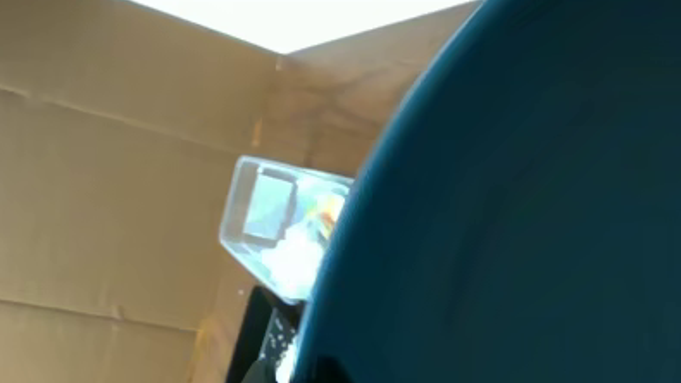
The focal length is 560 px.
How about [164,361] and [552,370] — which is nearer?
[552,370]

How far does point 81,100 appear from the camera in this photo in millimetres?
976

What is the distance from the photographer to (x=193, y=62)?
1048mm

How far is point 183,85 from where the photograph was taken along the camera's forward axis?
1048 millimetres

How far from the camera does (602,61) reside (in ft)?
0.38

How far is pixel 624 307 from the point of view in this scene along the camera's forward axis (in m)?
0.13

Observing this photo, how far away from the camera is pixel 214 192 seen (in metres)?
1.11

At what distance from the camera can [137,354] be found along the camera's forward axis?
3.587ft

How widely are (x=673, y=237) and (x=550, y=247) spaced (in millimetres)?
31

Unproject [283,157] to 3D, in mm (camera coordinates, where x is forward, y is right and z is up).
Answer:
(953, -99, 57)

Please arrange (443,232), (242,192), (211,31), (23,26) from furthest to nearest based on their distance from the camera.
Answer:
1. (211,31)
2. (23,26)
3. (242,192)
4. (443,232)

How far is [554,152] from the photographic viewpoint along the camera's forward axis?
0.12 m

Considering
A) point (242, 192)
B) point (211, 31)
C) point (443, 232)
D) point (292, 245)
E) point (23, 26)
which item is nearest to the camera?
point (443, 232)

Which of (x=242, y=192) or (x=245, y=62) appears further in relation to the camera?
(x=245, y=62)

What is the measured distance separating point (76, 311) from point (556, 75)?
1098 mm

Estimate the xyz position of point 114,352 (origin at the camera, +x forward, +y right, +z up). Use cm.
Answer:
(107.2, -45.2, -32.2)

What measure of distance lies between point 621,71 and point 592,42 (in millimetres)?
10

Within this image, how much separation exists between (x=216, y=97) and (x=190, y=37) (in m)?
0.12

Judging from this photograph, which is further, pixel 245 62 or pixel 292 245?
pixel 245 62

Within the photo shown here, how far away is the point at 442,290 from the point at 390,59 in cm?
60.7

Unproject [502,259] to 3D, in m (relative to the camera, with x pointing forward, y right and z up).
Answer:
(0.121, 0.033, -0.014)

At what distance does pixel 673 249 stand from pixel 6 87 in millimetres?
1046

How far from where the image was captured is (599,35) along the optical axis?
11.3 centimetres
